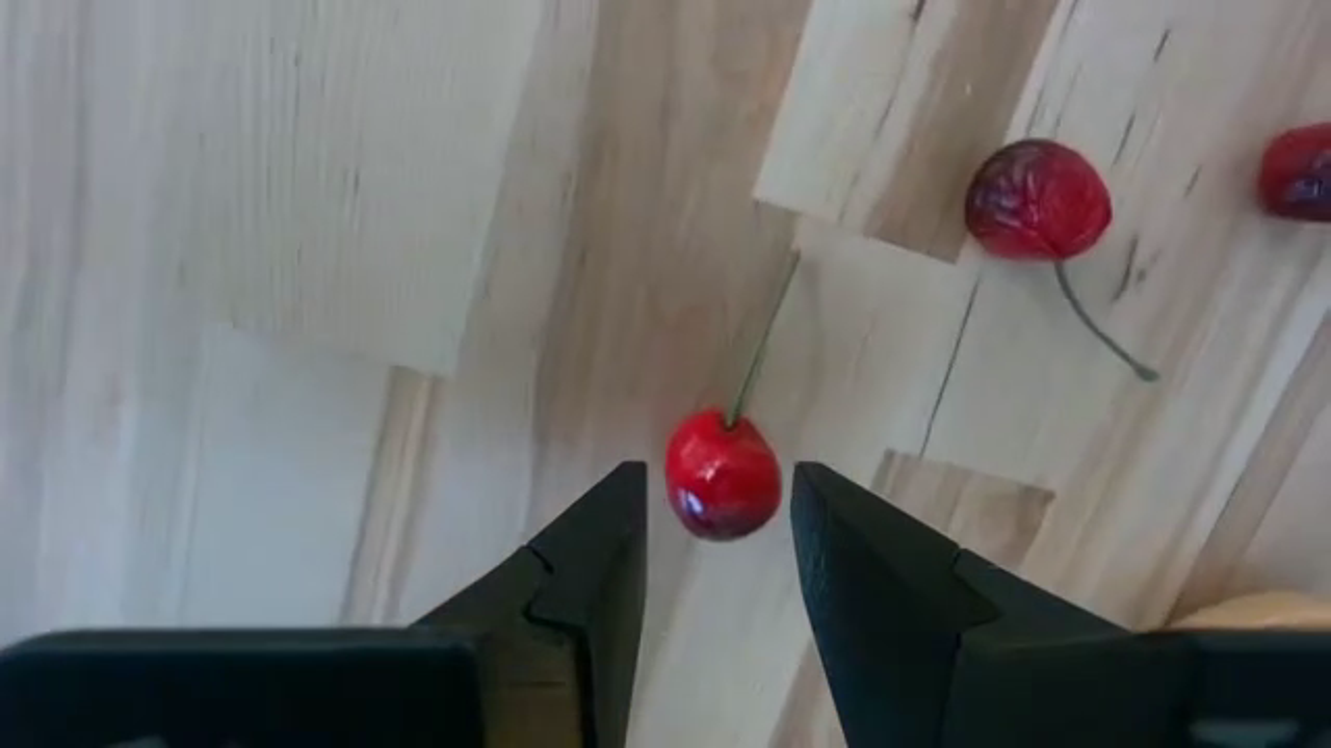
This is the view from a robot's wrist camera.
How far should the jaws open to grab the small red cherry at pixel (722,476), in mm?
20 mm
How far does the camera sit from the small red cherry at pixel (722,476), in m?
0.113 m
